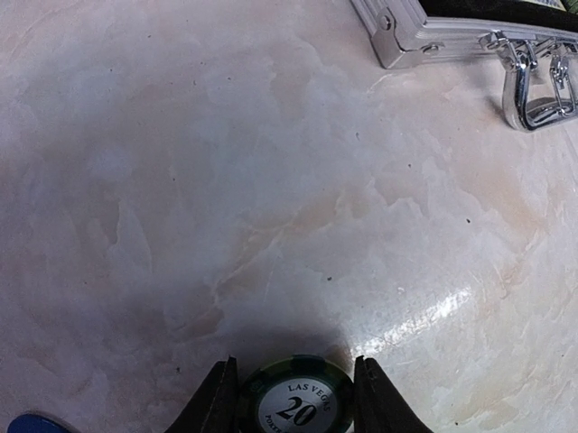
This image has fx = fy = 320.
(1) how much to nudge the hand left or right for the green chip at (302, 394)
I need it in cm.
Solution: right: 0.2
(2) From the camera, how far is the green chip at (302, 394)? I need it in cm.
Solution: 8.5
